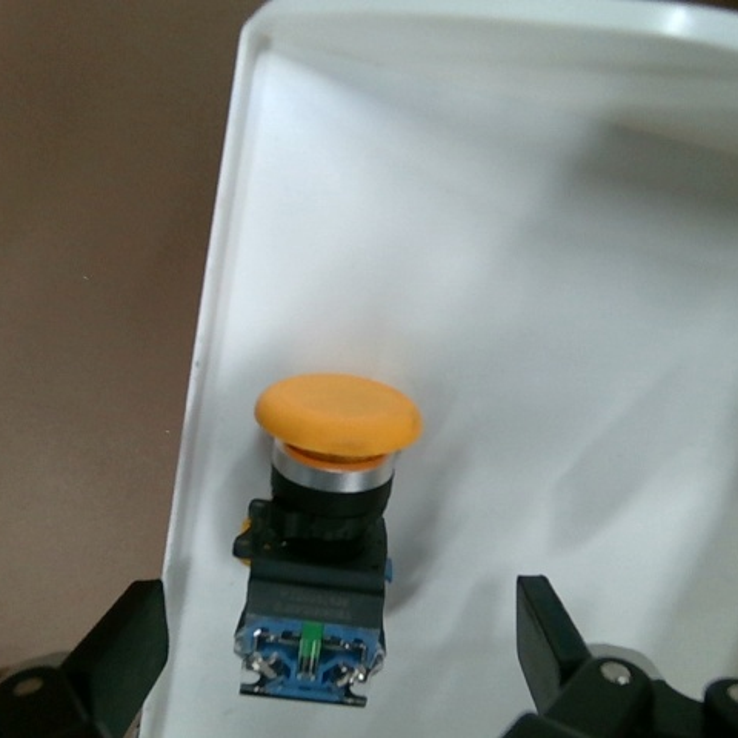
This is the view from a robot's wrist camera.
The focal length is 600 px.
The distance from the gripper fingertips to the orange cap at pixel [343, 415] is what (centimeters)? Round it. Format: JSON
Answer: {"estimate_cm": 6}
